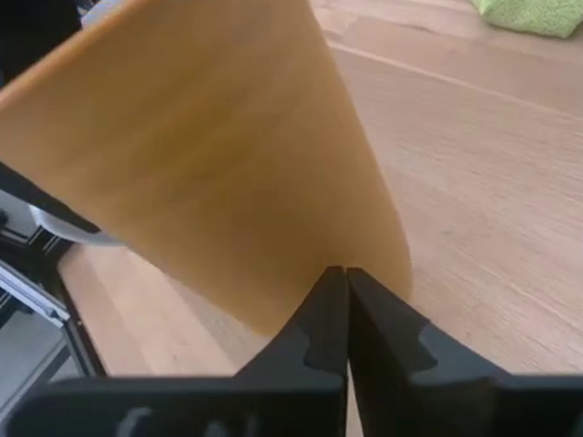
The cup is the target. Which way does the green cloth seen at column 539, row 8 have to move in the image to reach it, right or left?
Left.
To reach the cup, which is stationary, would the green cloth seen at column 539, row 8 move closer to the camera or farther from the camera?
Closer.
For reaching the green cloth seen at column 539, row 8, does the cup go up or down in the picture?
Up.
